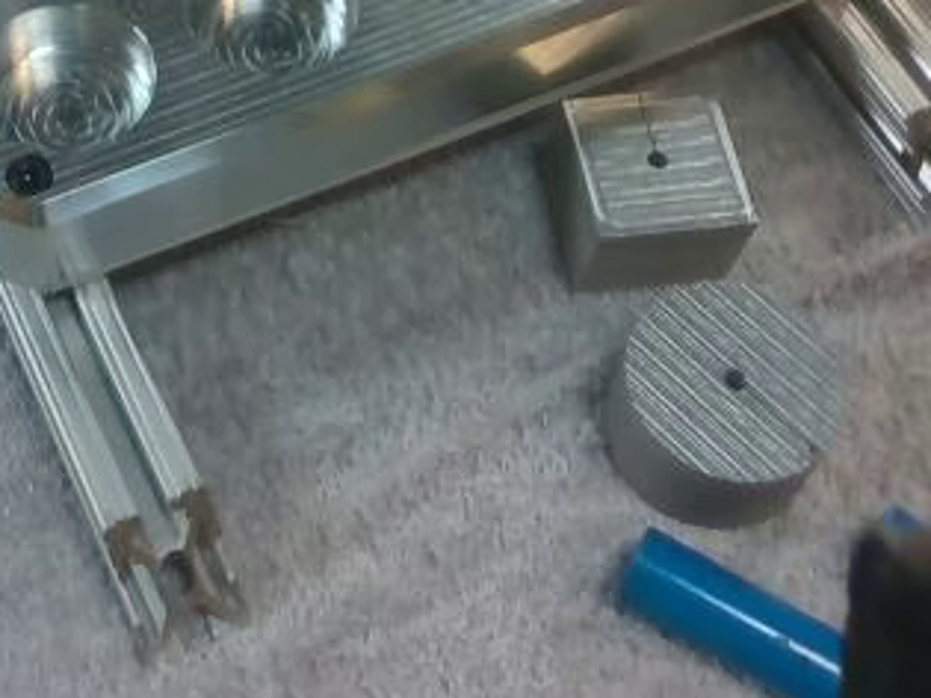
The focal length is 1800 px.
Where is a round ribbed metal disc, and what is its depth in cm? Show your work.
Location: (725, 388)
Edges: (656, 504), (782, 307)
Span in the image = sqrt((782 - 656)**2 + (504 - 307)**2) = 234 px
True span ~ 5.1 cm
Distance from the camera = focal length * true span / span in the image = 1800 * 5.1 / 234 = 39.2 cm
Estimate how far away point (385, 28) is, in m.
0.401
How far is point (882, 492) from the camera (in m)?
0.406
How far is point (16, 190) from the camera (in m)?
0.378
